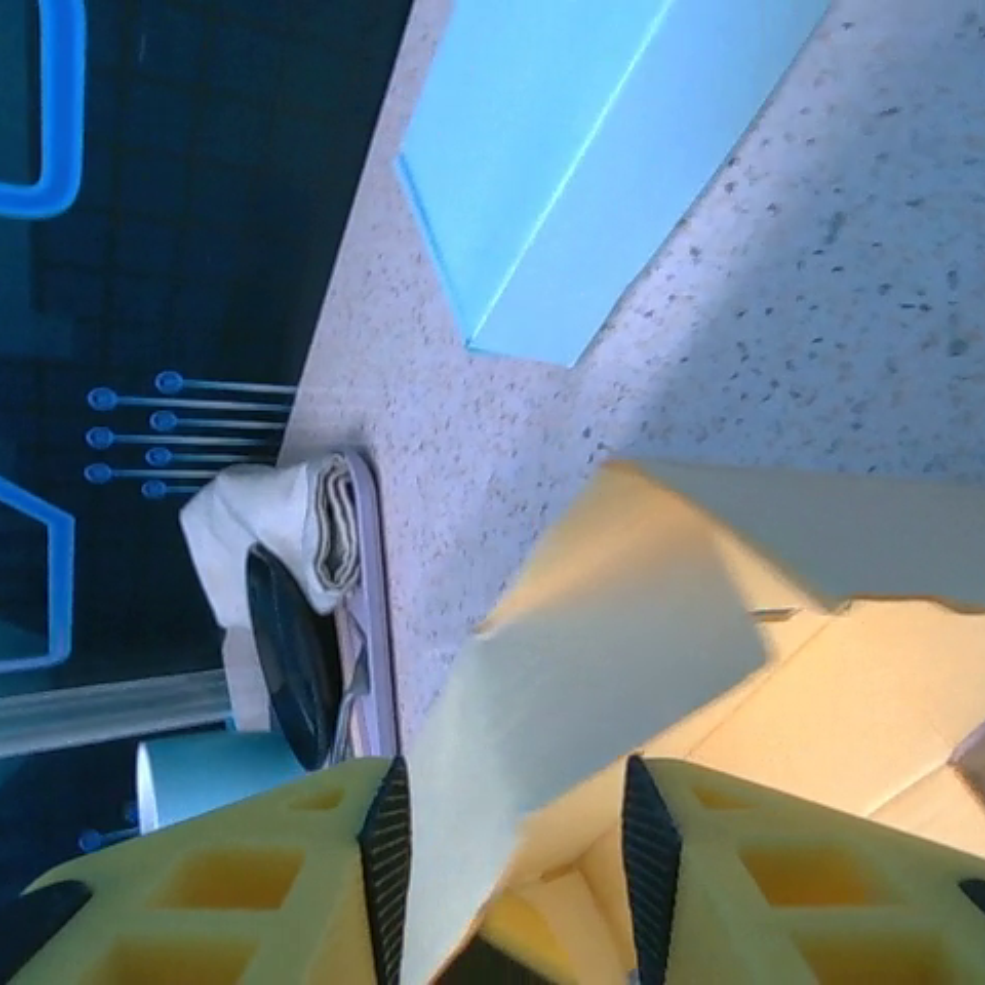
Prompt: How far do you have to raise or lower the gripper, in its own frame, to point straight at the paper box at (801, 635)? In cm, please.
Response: 4.6 centimetres down

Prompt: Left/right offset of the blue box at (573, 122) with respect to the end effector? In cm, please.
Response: 1.6 centimetres to the right

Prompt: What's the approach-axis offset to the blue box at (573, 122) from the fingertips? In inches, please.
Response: approximately 6.4 inches

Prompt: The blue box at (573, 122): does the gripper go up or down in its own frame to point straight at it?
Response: up

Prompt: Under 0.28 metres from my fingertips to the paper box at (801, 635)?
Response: yes

